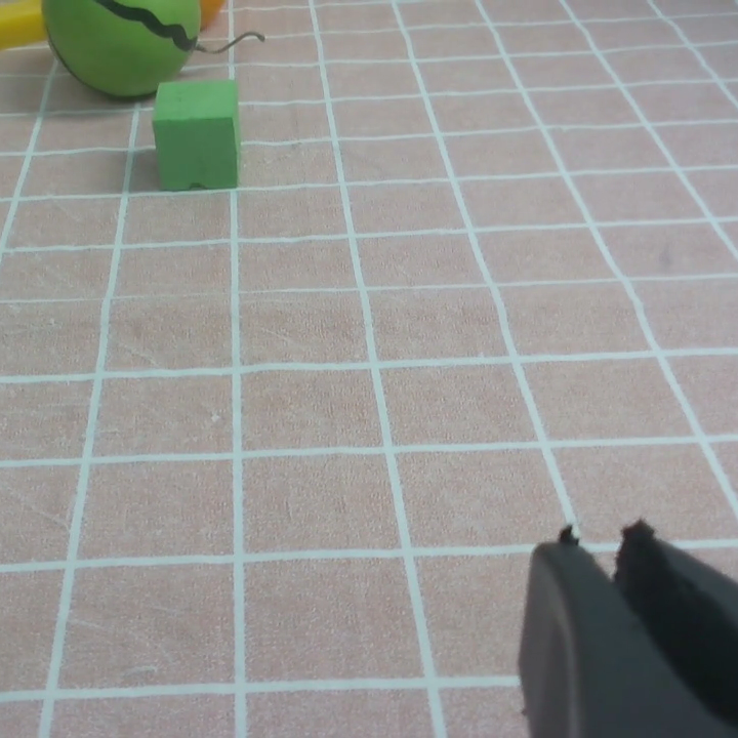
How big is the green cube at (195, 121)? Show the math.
Physical span ≈ 4.6 cm
Opposite edges: (194, 81), (197, 189)
Apparent span = √((197 - 194)² + (189 - 81)²) = 108 px
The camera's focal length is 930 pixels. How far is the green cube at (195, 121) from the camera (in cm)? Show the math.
Distance from the camera = focal length · physical span / apparent span = 930 · 4.6 / 108 = 39.6 cm
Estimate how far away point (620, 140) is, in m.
0.438
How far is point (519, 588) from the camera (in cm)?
26.2
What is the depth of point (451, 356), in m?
0.334
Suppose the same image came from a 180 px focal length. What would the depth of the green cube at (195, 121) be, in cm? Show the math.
Distance from the camera = focal length · physical span / apparent span = 180 · 4.6 / 108 = 7.7 cm
